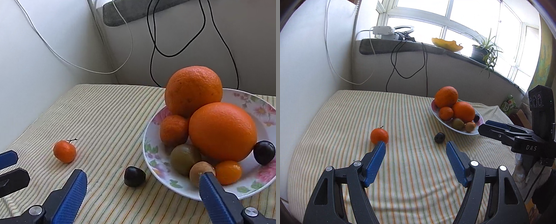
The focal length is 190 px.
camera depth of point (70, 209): 8.1 centimetres.
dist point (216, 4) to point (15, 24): 49.4 centimetres.
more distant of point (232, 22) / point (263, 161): Point (232, 22).
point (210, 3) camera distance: 36.9 centimetres.
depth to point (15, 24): 36.2 centimetres.
